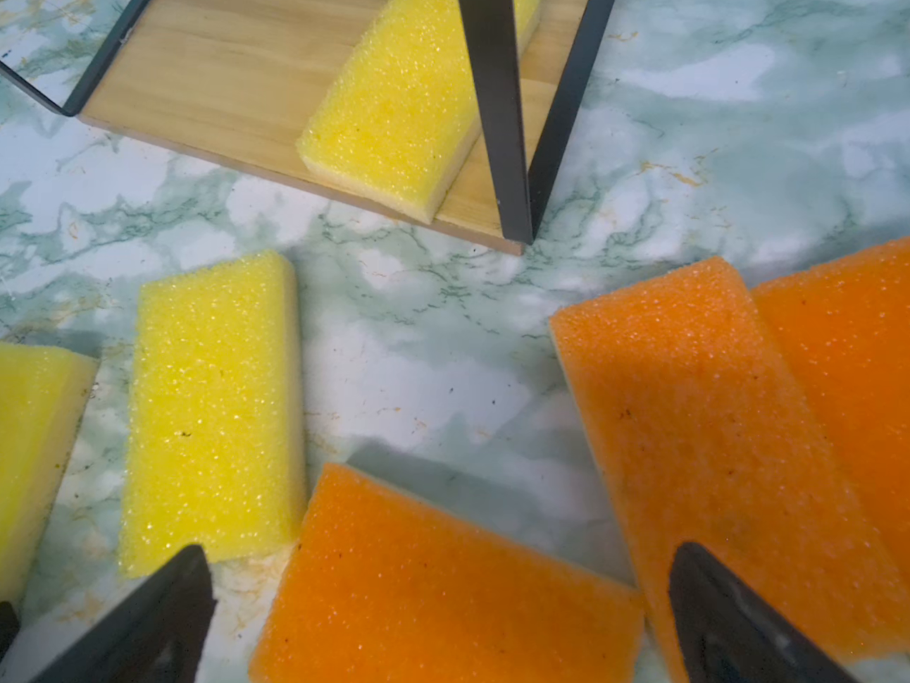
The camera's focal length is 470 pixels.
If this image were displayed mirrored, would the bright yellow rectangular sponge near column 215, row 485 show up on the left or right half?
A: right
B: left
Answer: A: right
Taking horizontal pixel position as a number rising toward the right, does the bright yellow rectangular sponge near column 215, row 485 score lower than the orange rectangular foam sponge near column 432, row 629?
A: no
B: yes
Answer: B: yes
